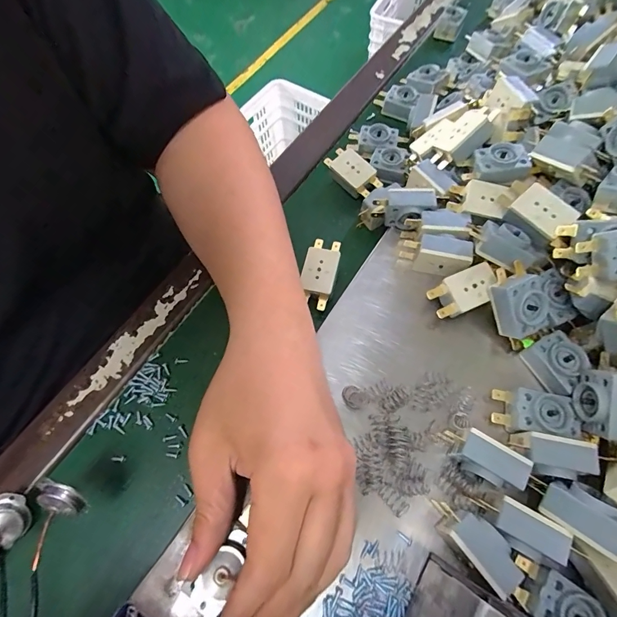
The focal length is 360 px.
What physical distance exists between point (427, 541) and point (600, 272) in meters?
0.19

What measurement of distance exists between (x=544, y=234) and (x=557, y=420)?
122 millimetres

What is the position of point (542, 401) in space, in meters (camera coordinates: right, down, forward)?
(0.144, 0.057, 0.222)

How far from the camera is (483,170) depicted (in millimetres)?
273

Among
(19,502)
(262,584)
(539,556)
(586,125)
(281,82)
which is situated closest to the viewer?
(262,584)

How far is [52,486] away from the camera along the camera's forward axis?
0.660ft

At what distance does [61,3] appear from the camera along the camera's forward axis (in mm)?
188

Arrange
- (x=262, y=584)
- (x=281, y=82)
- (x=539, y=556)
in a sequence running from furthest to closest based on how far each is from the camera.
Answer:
(x=281, y=82) > (x=539, y=556) > (x=262, y=584)

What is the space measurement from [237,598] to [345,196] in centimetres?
31.3

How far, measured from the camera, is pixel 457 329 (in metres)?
0.27

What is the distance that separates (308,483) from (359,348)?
11.7cm

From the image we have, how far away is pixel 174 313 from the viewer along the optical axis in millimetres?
295

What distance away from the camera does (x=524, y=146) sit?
276 millimetres

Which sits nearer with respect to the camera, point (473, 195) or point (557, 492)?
point (557, 492)

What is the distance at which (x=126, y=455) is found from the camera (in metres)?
0.25

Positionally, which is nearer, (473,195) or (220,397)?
(220,397)

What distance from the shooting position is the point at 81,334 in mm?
270

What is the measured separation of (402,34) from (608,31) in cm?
21.3

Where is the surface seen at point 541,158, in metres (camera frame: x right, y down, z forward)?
(0.169, -0.109, 0.262)

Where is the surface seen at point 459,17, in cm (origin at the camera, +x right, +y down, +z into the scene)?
(18.4, -35.6, 44.1)

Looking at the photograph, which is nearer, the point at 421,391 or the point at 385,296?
the point at 421,391

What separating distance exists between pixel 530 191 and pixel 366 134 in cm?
16.7

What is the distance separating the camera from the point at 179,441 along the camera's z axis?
0.26m
